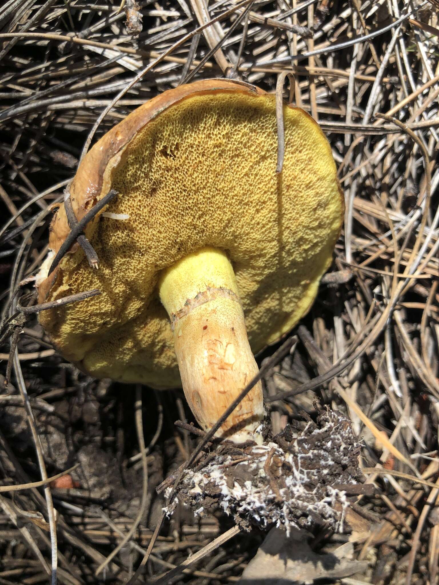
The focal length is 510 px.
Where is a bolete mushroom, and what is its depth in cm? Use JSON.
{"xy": [195, 246], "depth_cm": 15.1}
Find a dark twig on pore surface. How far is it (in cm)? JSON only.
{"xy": [81, 228], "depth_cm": 12.2}
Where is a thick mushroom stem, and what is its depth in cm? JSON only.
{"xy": [213, 342], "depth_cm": 14.2}
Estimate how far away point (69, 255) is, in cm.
12.6
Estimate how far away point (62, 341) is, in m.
0.152
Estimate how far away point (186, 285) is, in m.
0.151
